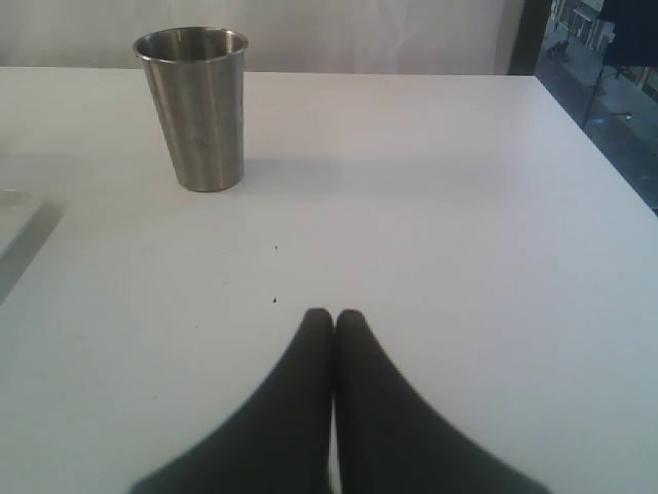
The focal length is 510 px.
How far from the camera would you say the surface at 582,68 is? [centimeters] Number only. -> 268.6
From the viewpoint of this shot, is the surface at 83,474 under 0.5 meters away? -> Yes
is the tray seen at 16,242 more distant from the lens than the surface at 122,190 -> No
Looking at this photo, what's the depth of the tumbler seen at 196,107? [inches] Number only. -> 15.7
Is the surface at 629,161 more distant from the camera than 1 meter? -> Yes
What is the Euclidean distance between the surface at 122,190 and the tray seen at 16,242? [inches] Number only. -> 3.8
